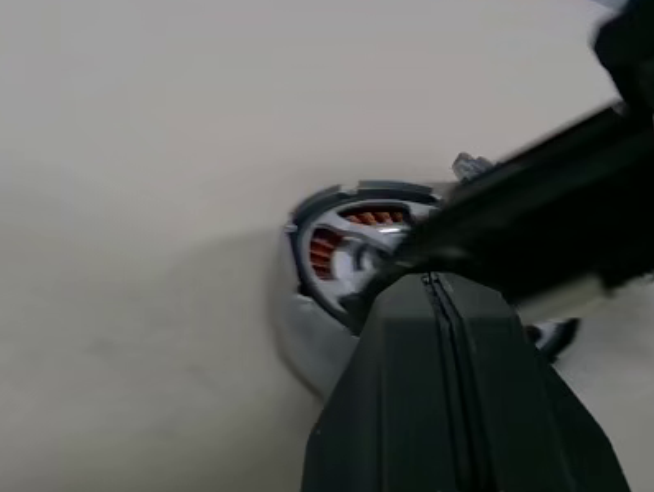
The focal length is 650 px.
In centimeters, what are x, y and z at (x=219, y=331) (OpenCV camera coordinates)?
(-3.0, 2.4, 18.6)

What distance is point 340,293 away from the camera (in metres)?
0.164

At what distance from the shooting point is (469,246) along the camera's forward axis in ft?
0.456

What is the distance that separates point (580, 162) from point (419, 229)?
40 mm

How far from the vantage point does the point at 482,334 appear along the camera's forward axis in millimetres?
72

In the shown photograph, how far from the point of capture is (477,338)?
72mm

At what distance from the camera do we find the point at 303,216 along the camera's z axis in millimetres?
191

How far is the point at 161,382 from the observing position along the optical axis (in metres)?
0.167

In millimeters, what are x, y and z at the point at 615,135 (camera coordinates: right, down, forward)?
(56, -21, 122)

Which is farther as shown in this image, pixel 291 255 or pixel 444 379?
pixel 291 255

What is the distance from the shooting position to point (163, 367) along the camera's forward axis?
0.171m

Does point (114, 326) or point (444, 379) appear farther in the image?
point (114, 326)

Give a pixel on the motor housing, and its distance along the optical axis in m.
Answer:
[342, 239], 0.190 m

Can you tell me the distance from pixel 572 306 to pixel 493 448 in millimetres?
87

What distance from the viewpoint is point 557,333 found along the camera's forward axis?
181mm

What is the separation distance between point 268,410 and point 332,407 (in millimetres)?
99

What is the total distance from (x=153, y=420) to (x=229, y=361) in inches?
1.08
